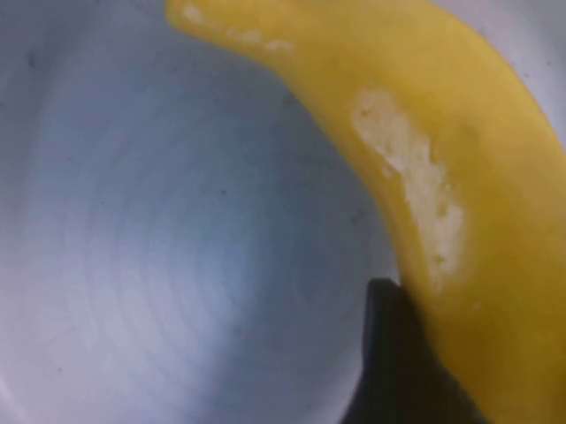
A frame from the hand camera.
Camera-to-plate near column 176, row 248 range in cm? Roughly 13.0 cm.
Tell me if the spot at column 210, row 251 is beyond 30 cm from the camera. No.
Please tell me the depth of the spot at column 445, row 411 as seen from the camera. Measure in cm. Roughly 6.7 cm.
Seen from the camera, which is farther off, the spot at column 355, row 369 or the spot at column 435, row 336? The spot at column 355, row 369.
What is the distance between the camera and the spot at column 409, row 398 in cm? Roughly 7.1 cm.
